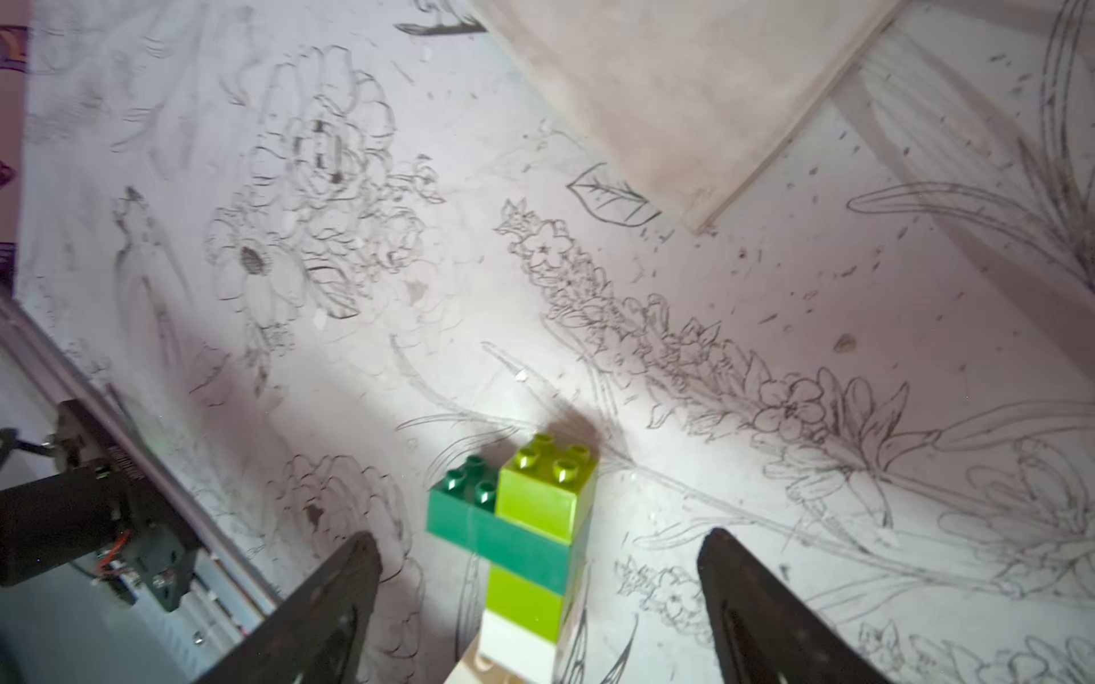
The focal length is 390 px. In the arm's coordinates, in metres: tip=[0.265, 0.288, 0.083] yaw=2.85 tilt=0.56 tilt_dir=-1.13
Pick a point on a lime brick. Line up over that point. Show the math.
Lime brick: pixel (549, 478)
Spot straight below the gripper: (608, 452)
Offset right in the picture ≈ -0.016 m
Offset up in the picture ≈ -0.003 m
Picture right, in the arm's axes = (cos(yaw), sin(yaw)) = (cos(2.85), sin(2.85)) = (-0.958, 0.287)
Picture up, in the arm's axes = (-sin(yaw), cos(yaw)) = (-0.287, -0.958)
Move = offset right × picture right + offset up × picture up = -0.016 × (-0.958, 0.287) + (-0.003) × (-0.287, -0.958) = (0.016, -0.002) m
Goal = tip + move = (0.265, 0.288) + (0.016, -0.002) = (0.281, 0.286) m
Length of the move = √(0.016² + (-0.002)²) = 0.016 m
Lined up to begin with (within 0.02 m)? 0.016 < 0.02, so yes
